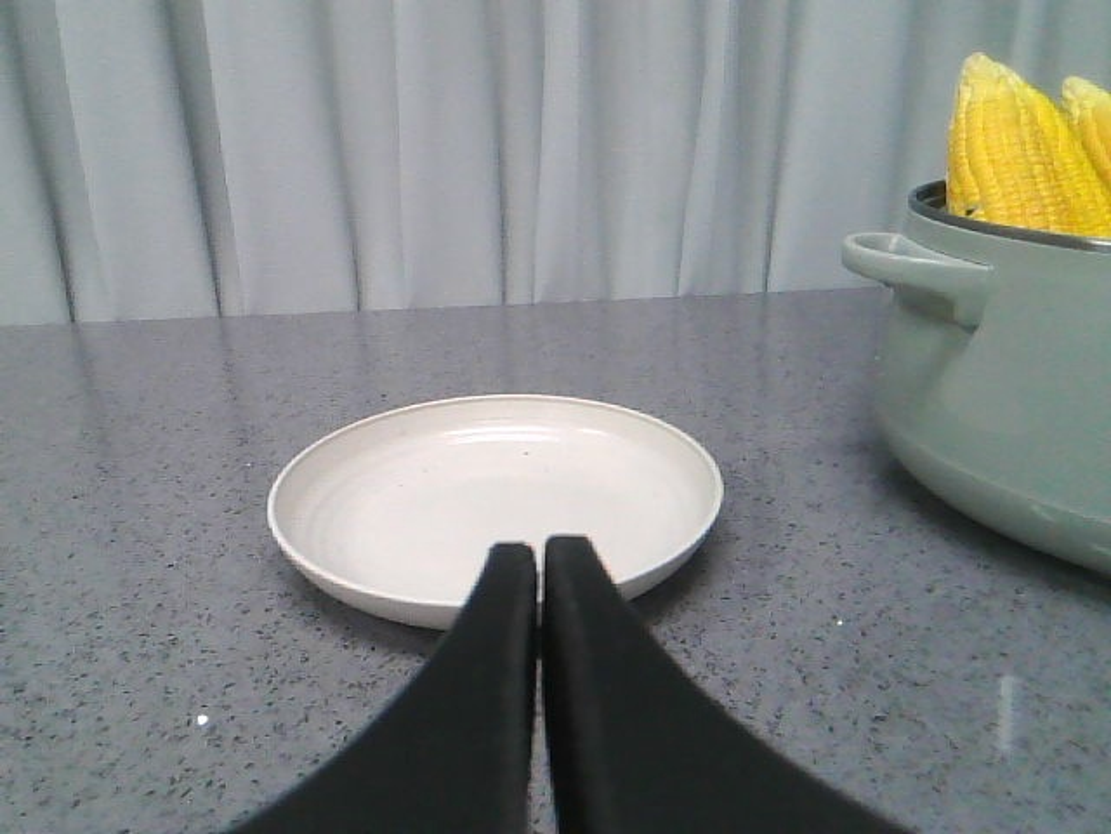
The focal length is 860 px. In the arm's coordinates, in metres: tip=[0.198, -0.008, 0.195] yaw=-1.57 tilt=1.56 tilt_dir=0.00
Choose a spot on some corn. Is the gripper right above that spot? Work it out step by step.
Corn: at (1025, 150)
Going straight down, the gripper lands: below the image
Error right in the image ≈ 0.226 m
Error up in the image ≈ 0.297 m
Image right, in the arm's axes = (cos(yaw), sin(yaw)) = (cos(-1.57), sin(-1.57)) = (0.001, -1.000)
Image up, in the arm's axes = (-sin(yaw), cos(yaw)) = (1.000, 0.001)
Move = error right × image right + error up × image up = 0.226 × (0.001, -1.000) + 0.297 × (1.000, 0.001) = (0.297, -0.226) m
New position = tip + move = (0.198, -0.008) + (0.297, -0.226) = (0.495, -0.234) m
Length of the move = √(0.297² + (-0.226)²) = 0.373 m
Lined up (within 0.02 m)? 0.373 ≥ 0.02, so no
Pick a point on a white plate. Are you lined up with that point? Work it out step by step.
White plate: at (493, 494)
Going straight down, the gripper lands: below the image
Error right in the image ≈ -0.018 m
Error up in the image ≈ 0.267 m
Image right, in the arm's axes = (cos(yaw), sin(yaw)) = (cos(-1.57), sin(-1.57)) = (0.001, -1.000)
Image up, in the arm's axes = (-sin(yaw), cos(yaw)) = (1.000, 0.001)
Move = error right × image right + error up × image up = -0.018 × (0.001, -1.000) + 0.267 × (1.000, 0.001) = (0.267, 0.018) m
New position = tip + move = (0.198, -0.008) + (0.267, 0.018) = (0.465, 0.010) m
Length of the move = √(0.267² + 0.018²) = 0.268 m
Lined up (within 0.02 m)? 0.268 ≥ 0.02, so no
